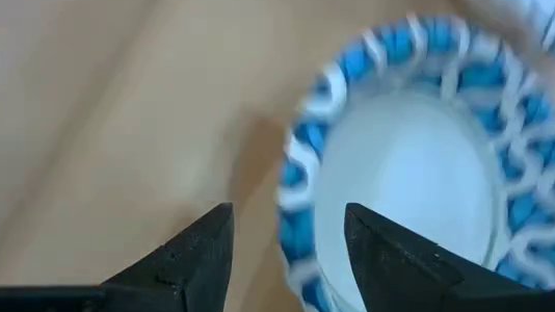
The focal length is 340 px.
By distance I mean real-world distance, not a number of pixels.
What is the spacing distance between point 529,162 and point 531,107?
0.03m

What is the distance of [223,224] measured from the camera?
0.09m

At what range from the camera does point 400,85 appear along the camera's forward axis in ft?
0.60

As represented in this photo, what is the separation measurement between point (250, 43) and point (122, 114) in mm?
73

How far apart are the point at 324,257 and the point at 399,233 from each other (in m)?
0.10

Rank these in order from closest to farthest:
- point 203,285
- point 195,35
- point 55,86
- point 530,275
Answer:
point 203,285, point 55,86, point 195,35, point 530,275

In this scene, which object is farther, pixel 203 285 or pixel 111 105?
pixel 111 105

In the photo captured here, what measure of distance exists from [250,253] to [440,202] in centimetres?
12.6

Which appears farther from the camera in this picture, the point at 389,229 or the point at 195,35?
the point at 195,35

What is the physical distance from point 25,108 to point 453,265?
15.2cm

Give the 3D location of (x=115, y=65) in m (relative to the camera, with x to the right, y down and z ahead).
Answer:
(-0.071, -0.040, 0.143)

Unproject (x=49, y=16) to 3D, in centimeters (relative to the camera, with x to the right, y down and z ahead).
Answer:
(-9.4, -5.8, 13.3)

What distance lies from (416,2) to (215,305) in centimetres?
22.2

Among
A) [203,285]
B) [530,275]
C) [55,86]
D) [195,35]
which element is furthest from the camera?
[530,275]

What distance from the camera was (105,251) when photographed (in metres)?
0.14

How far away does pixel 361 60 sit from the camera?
0.461ft

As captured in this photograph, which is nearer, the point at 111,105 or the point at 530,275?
the point at 111,105

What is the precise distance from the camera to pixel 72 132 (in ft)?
0.44

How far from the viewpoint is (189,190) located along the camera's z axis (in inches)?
5.96

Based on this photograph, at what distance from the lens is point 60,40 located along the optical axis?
134 mm

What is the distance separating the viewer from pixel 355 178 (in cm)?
18.9

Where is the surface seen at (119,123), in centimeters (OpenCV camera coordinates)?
(-6.8, -1.4, 14.1)

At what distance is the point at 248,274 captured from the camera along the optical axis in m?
0.16
